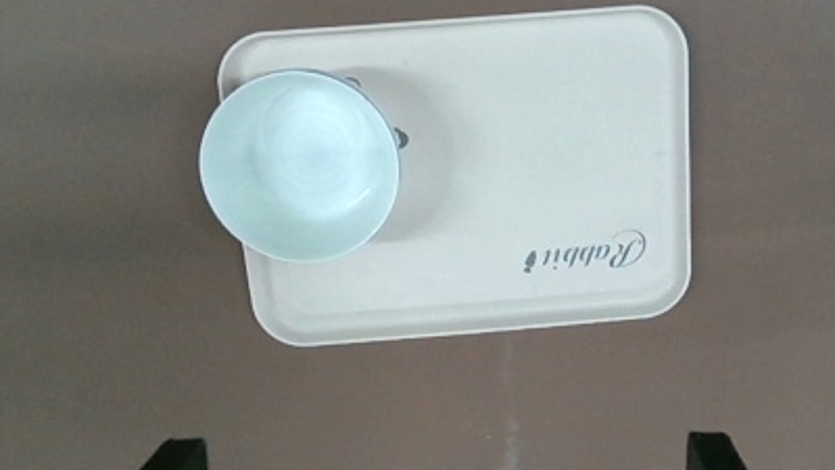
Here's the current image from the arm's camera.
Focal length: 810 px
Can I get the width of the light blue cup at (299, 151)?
11.8 cm

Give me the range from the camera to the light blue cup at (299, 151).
52.3 cm

